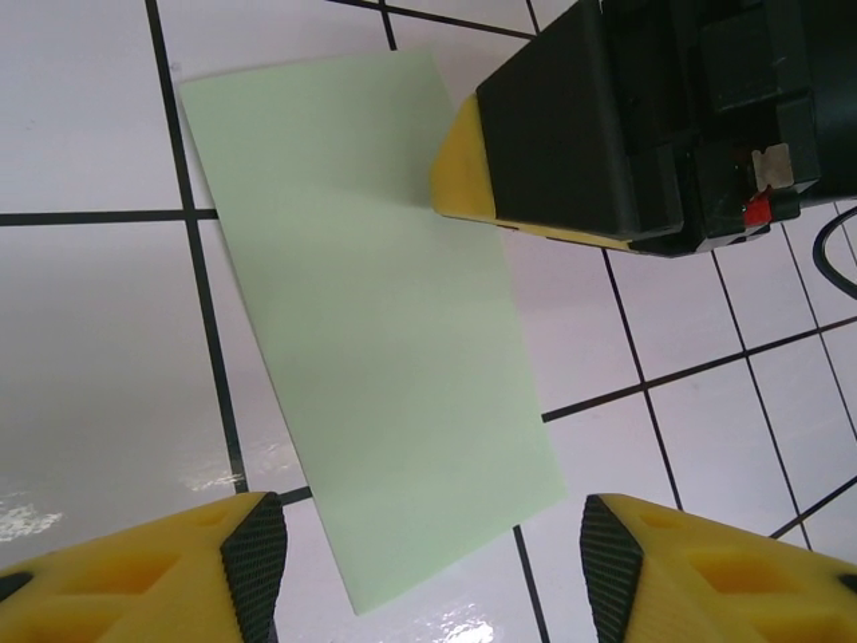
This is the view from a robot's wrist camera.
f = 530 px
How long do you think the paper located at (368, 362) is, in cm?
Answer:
20.6 centimetres
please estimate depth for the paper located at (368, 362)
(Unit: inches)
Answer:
7.8 inches
